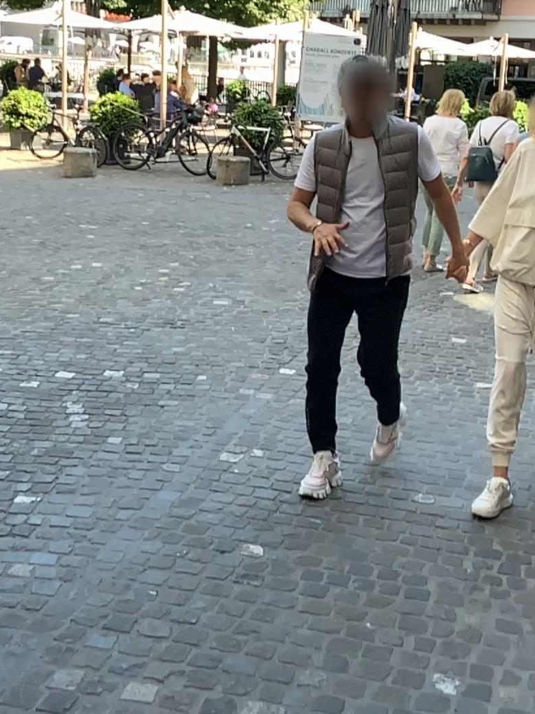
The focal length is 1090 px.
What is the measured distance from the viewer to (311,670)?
313 centimetres

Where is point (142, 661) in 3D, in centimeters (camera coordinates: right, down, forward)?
(-35, 84, 313)

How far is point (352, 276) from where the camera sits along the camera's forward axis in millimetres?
4239

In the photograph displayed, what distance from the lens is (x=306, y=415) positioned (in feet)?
14.7

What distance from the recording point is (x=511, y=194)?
168 inches

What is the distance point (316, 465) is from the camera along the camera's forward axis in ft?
14.3

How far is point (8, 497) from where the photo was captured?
427 cm

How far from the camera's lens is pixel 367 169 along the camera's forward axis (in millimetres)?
4147

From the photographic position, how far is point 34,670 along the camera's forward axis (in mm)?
3057

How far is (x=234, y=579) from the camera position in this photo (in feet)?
12.1
